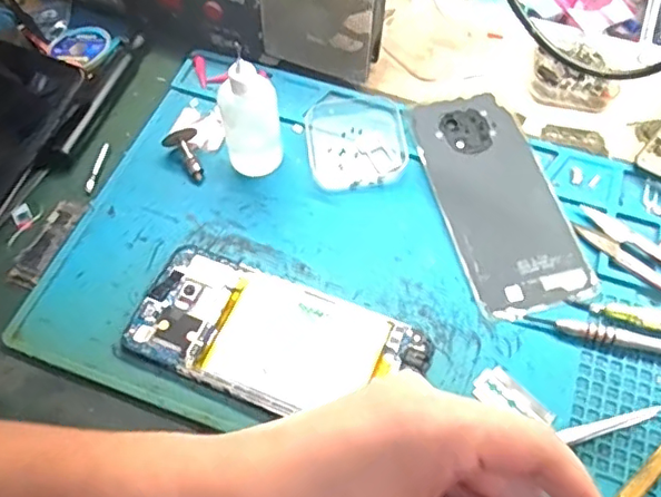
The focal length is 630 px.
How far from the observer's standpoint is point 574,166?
412mm

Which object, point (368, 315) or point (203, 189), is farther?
point (203, 189)

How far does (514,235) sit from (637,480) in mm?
150

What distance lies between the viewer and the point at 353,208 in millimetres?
399

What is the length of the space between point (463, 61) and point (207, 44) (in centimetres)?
19.1

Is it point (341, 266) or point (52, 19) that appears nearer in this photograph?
point (341, 266)

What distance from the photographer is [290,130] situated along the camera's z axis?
1.397 ft

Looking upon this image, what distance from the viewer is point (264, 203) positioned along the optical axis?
1.328 ft

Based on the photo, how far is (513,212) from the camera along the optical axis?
39.6 cm

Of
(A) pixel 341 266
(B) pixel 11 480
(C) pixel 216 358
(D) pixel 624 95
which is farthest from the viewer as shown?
(D) pixel 624 95

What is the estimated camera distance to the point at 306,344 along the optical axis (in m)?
0.348

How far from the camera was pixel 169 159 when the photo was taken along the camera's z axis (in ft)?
1.381

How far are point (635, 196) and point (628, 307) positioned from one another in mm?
81

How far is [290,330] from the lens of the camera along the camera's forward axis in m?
0.351

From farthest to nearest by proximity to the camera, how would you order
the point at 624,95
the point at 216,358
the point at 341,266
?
the point at 624,95 → the point at 341,266 → the point at 216,358

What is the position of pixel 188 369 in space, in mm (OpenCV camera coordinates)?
(-77, 66, 343)

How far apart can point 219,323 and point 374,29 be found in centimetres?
21.5

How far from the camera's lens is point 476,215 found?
395 mm

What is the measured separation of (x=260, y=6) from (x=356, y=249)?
17.7cm

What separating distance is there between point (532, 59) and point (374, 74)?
11.9 centimetres

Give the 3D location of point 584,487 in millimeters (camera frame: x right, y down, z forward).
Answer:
(87, 82, 216)

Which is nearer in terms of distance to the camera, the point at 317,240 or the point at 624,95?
the point at 317,240

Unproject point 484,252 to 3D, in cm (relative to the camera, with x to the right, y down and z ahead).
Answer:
(9.3, 0.2, 38.2)
